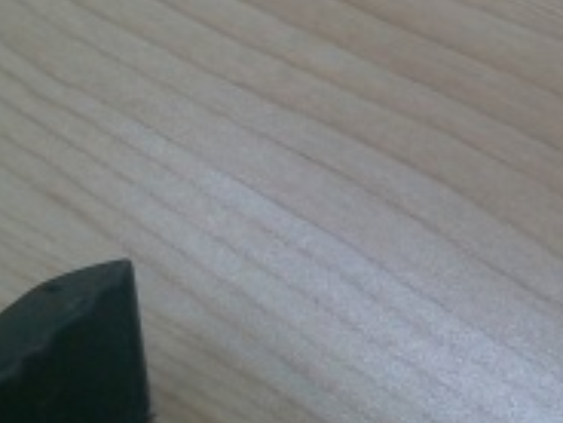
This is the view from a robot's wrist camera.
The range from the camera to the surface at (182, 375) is 0.103 metres.
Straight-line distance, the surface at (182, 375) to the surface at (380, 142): 0.051 metres.
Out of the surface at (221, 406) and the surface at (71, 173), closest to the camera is the surface at (221, 406).
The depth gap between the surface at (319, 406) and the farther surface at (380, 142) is 0.021 metres.
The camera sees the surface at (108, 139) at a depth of 0.128 metres.
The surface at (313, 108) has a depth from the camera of 0.124 metres.
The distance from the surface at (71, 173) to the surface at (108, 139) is 0.009 metres.
